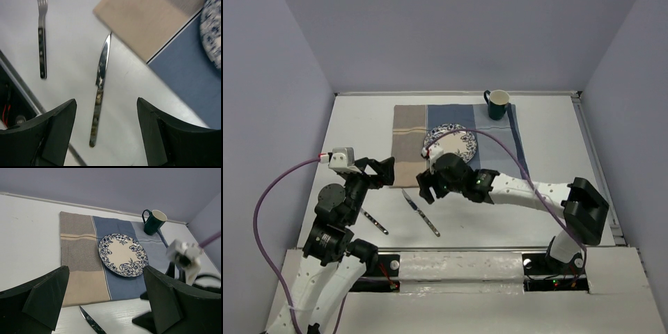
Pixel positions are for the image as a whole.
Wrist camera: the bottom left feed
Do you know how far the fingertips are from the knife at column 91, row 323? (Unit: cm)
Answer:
Looks like 29.0 cm.
